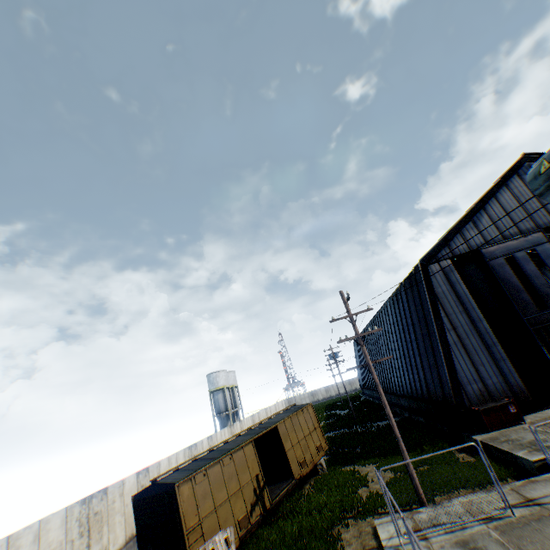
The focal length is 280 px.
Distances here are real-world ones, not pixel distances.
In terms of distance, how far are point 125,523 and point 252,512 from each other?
289 inches

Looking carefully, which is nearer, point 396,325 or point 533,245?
point 533,245

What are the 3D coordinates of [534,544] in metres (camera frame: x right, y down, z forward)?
(7.16, 7.42, 7.57)

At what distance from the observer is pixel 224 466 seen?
13320 mm

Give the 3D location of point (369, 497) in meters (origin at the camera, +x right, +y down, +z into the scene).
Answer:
(4.59, 10.74, 13.29)

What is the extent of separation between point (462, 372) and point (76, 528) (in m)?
22.3

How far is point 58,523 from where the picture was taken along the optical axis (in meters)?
11.6

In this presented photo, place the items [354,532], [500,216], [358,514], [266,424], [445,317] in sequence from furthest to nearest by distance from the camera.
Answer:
[500,216] > [445,317] > [266,424] > [358,514] > [354,532]

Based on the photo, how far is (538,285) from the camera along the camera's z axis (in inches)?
739

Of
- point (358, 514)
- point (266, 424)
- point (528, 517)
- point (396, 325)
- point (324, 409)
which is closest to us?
point (528, 517)

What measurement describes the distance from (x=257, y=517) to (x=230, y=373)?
4841cm

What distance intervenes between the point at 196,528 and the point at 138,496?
331 cm

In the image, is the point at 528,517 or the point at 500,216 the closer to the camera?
the point at 528,517

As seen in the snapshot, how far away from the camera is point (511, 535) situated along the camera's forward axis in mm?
8117

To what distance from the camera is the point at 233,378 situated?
196ft

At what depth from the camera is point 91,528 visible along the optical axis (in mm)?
12891

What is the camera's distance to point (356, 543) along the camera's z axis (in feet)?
33.7

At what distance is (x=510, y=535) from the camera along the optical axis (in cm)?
813

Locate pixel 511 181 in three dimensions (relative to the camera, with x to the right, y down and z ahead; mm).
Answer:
(18833, -7417, 21875)

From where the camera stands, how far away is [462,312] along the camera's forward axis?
62.6 feet

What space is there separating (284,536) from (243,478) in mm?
2936

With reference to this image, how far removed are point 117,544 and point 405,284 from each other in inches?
1000

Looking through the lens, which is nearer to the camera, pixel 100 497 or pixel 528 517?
pixel 528 517
